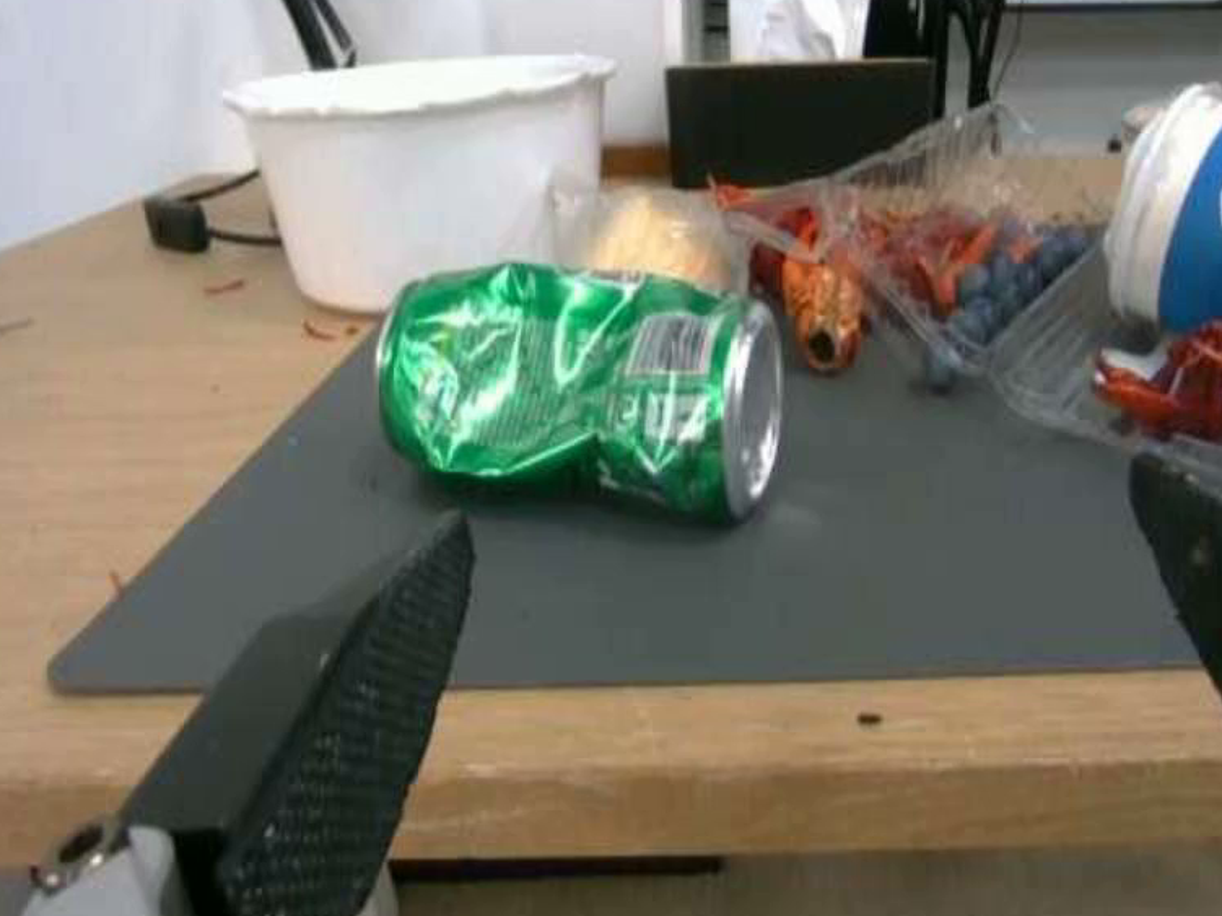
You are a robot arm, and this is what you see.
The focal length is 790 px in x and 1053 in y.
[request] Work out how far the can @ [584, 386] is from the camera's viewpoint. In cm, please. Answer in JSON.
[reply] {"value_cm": 27.6}
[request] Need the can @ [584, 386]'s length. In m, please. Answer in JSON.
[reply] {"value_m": 0.145}
